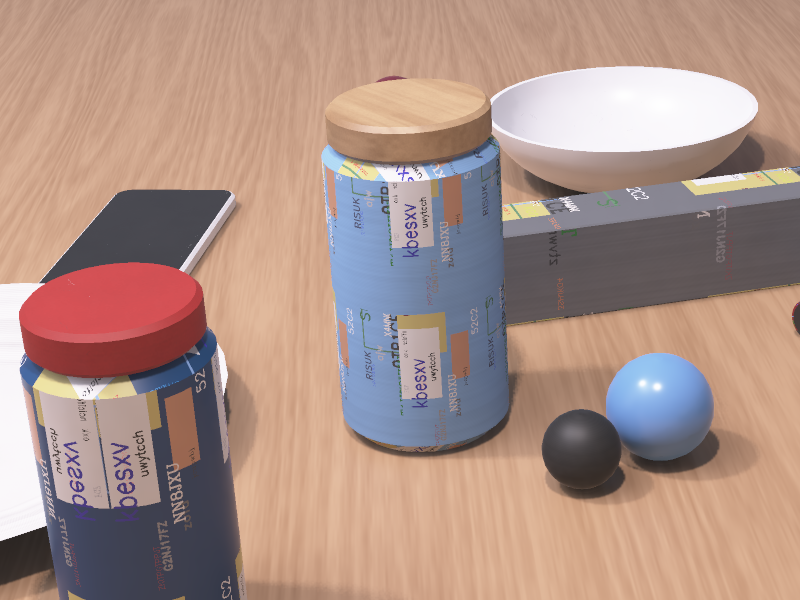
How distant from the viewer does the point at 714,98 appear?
975 mm

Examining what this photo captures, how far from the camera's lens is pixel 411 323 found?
645 millimetres

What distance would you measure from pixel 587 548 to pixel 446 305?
11.0cm

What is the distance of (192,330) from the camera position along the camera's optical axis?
0.514 meters

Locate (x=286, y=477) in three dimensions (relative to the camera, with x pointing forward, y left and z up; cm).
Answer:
(66.4, 4.6, -7.2)

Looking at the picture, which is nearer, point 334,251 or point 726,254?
point 334,251

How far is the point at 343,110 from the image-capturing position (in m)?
0.639

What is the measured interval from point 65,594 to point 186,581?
0.044m

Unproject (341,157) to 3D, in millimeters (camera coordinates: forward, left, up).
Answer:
(637, 23, 55)

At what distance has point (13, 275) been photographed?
0.872m

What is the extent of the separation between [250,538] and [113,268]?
135 millimetres

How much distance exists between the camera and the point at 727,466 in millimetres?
652

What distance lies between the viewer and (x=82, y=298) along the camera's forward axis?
52.2 centimetres

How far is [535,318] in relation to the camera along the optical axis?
780 millimetres

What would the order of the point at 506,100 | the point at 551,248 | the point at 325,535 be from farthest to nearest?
1. the point at 506,100
2. the point at 551,248
3. the point at 325,535

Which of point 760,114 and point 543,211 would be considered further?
point 760,114

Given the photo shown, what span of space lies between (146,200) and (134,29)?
16.44 inches
